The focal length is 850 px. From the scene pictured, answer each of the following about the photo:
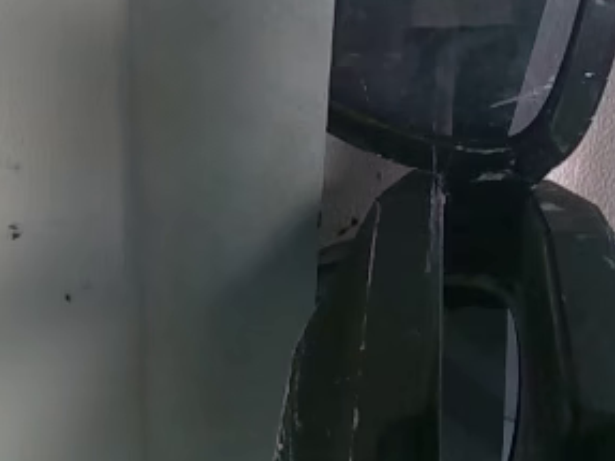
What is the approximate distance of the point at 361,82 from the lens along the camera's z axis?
0.115m

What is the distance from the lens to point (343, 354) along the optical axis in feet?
0.301

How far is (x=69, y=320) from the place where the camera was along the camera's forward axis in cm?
13.8

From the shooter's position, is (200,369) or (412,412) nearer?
(412,412)

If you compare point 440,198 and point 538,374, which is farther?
point 440,198

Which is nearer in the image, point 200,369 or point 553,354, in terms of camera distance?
point 553,354

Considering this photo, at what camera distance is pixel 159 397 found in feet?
0.446

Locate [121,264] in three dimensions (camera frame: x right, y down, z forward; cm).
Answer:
(-2.9, 0.5, 13.8)

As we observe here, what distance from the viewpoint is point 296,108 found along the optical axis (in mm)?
109

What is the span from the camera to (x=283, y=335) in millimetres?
126

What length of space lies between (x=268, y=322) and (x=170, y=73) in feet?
0.124

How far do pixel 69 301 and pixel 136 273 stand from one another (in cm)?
1.1

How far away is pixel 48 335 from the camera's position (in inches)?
5.42

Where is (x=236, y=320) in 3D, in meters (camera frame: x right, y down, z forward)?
(-0.010, 0.012, 0.122)

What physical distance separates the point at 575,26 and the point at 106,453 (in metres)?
0.105

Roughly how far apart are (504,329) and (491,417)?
0.61 inches

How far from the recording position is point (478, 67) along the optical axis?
11.2cm

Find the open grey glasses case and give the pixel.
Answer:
[230,48]
